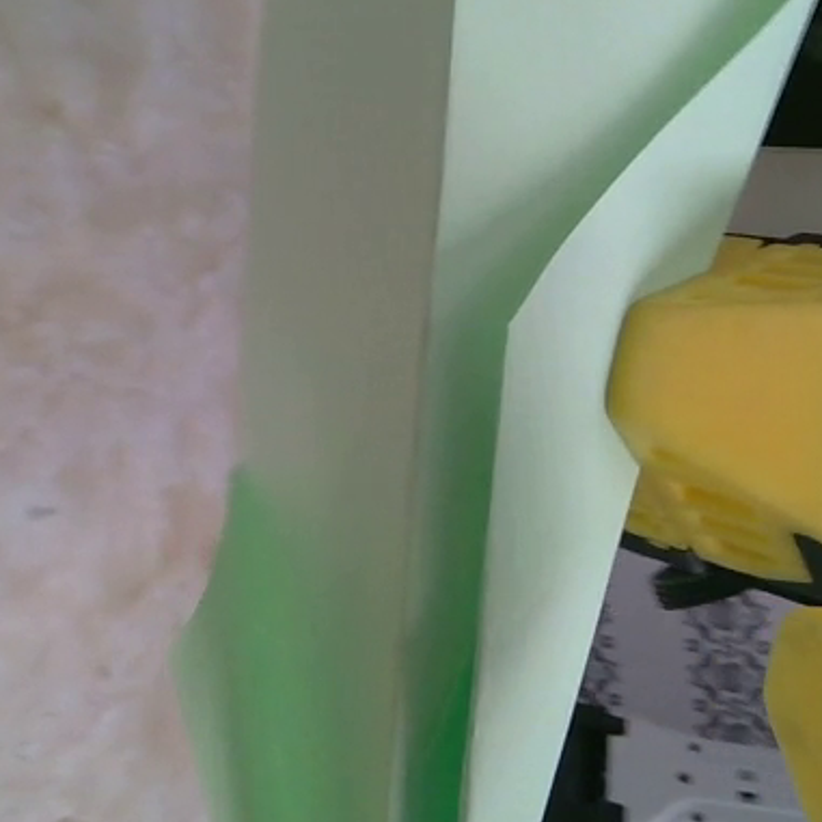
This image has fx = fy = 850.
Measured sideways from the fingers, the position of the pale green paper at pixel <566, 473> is 24 mm to the right.
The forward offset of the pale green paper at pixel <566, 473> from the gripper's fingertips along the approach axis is 9 mm.
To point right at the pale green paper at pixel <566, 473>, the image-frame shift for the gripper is up.
